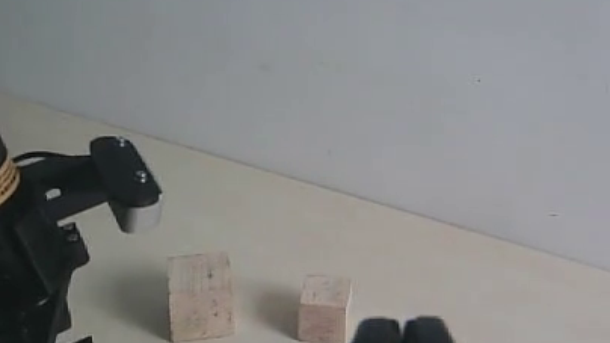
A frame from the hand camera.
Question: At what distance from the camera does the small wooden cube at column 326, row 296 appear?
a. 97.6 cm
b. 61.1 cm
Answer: b

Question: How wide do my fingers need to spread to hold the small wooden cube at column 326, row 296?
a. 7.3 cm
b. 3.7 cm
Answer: b

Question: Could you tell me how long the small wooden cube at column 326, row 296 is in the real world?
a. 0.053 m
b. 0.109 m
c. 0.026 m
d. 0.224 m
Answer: a

